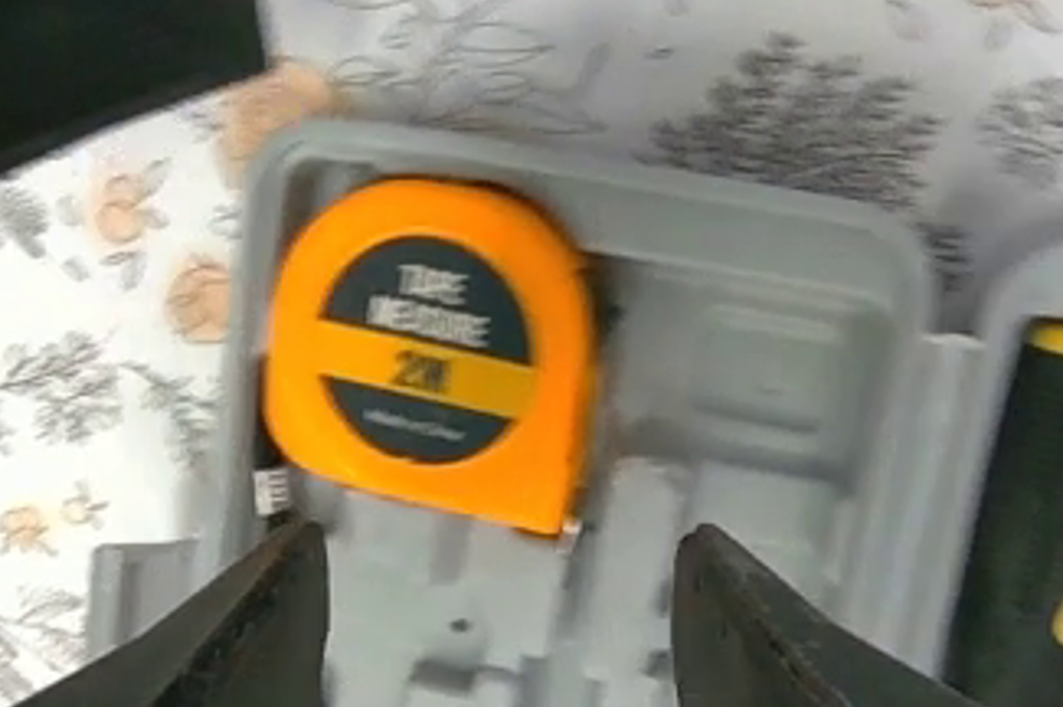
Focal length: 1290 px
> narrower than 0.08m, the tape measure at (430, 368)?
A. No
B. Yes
B
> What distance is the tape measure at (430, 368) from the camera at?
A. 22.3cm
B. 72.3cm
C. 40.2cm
A
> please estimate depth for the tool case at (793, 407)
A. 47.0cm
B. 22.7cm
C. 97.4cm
B
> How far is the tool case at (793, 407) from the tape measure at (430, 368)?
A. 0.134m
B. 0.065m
B
